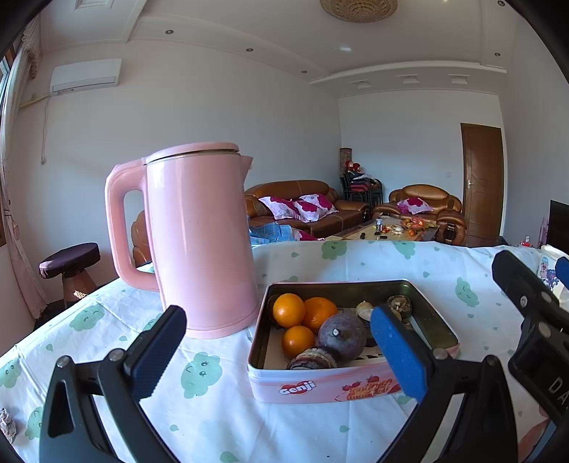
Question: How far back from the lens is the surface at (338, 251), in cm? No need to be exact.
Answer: Looks like 38 cm.

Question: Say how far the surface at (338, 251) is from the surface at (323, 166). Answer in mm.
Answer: Roughly 3971 mm in a straight line.

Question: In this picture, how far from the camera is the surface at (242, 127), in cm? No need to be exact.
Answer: It's about 274 cm away.

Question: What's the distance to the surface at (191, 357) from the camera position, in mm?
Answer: About 205 mm.

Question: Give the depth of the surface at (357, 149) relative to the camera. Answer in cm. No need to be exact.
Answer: That's 434 cm.

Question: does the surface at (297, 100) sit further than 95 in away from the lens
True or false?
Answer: True.

